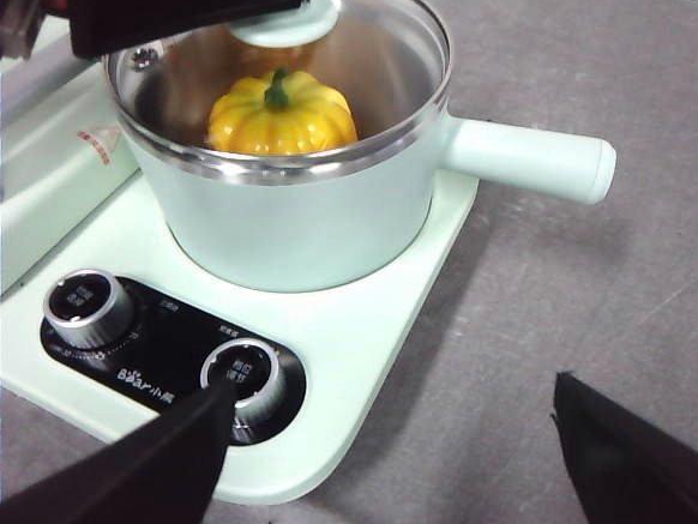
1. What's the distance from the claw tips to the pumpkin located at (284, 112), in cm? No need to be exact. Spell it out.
Twenty centimetres.
